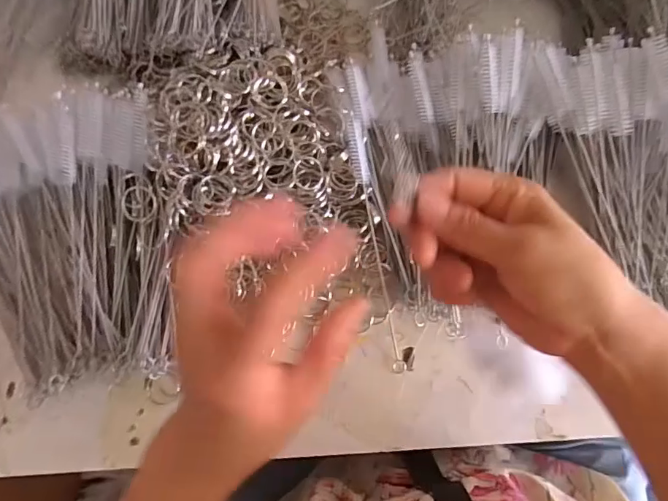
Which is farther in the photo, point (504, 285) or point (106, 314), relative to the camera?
point (106, 314)

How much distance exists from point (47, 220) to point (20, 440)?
157mm

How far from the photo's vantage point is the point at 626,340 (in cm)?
20.5

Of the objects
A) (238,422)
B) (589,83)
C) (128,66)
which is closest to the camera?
(238,422)

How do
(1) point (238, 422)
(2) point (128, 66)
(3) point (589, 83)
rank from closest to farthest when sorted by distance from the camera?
(1) point (238, 422) → (3) point (589, 83) → (2) point (128, 66)

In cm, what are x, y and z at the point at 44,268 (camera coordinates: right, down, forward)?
(-20.6, 1.3, 35.3)

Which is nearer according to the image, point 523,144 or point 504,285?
point 504,285

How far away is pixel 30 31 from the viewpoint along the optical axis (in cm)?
40.8

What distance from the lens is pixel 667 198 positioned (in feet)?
1.144

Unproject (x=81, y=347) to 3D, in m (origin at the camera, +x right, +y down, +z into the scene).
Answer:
(-0.175, 0.068, 0.342)

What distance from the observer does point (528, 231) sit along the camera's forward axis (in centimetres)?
21.0

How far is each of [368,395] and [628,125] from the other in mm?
286

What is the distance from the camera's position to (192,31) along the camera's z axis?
0.379 meters

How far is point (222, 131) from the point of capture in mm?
349

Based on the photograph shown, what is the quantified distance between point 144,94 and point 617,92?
0.351 m

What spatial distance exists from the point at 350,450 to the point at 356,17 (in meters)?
0.372

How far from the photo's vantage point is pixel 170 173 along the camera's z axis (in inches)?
13.81

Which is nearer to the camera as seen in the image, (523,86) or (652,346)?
(652,346)

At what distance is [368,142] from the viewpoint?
373 millimetres

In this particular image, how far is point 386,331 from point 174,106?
0.757ft

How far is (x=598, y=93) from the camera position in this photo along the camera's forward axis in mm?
335

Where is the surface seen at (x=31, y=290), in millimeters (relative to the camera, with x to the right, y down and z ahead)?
(-213, 28, 349)

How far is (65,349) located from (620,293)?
34.9 cm
